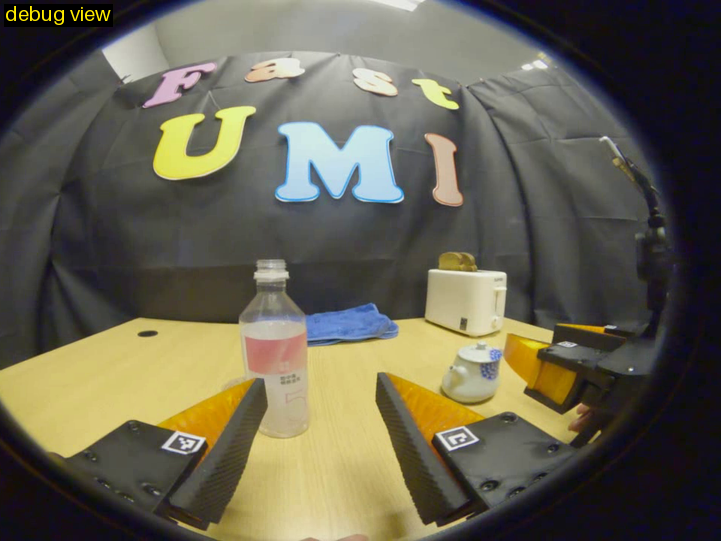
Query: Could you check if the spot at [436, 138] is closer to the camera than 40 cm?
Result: No.
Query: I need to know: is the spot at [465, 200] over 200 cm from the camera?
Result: No.
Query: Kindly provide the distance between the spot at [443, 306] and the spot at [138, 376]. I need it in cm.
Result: Estimated: 70.2 cm.
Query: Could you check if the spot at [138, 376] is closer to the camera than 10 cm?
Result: No.
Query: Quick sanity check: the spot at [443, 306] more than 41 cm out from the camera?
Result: Yes.
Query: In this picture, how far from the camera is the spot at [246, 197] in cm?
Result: Roughly 58.0 cm from the viewpoint.
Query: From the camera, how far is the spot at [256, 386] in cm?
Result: About 11.6 cm.
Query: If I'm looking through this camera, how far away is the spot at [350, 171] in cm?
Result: Roughly 63.9 cm.
